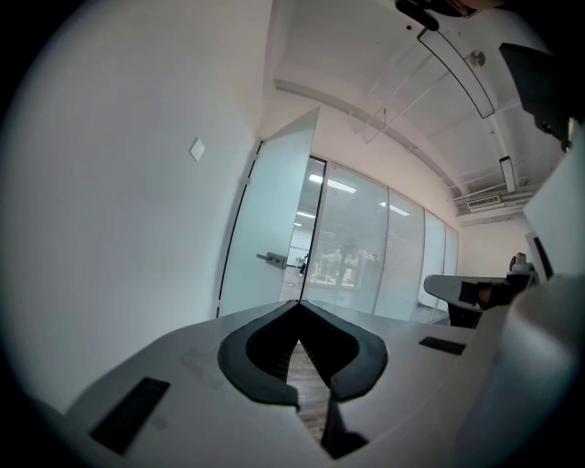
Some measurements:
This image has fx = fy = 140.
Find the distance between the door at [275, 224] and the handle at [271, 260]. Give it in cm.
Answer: 24.3
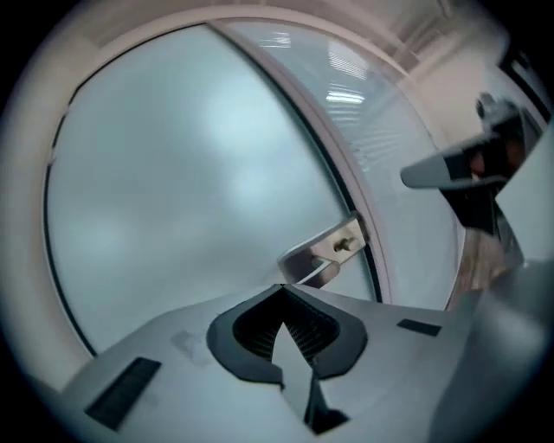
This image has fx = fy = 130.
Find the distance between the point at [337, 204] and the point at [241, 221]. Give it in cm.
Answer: 20.0
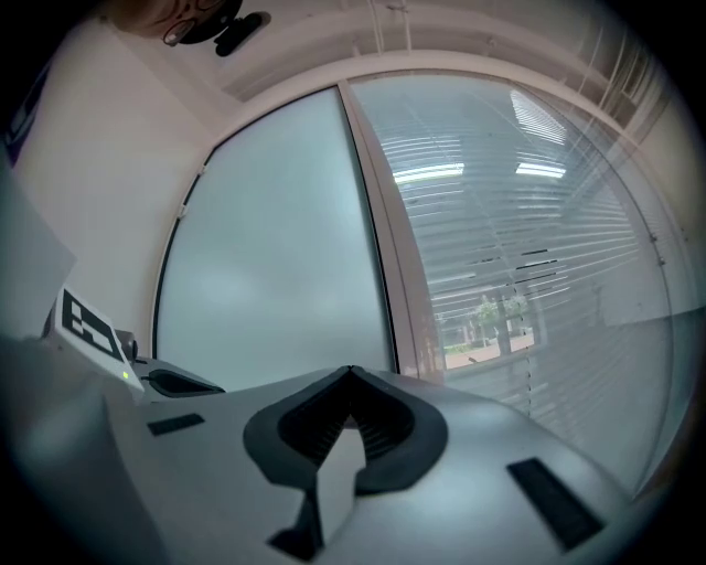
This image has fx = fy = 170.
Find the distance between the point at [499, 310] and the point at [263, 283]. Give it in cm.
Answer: 44.6
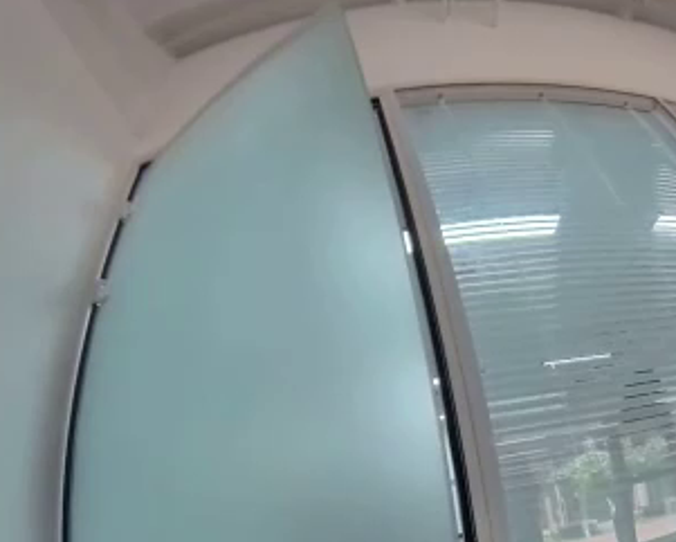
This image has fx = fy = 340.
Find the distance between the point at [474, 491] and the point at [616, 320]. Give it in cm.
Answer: 45.8
